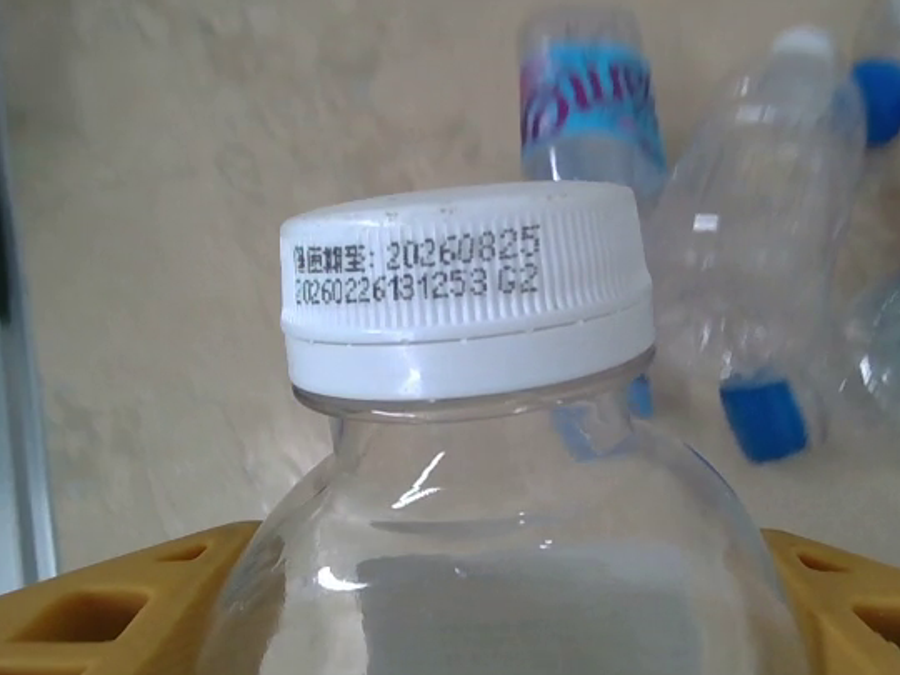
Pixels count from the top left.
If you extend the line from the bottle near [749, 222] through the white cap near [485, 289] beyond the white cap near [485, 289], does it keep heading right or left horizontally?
left
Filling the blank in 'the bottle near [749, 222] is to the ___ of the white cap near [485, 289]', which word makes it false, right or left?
left
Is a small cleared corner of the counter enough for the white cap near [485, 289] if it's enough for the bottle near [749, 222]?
yes
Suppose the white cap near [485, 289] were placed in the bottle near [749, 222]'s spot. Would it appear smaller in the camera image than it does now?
yes
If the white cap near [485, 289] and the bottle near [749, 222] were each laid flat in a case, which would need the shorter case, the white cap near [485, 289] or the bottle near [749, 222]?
the white cap
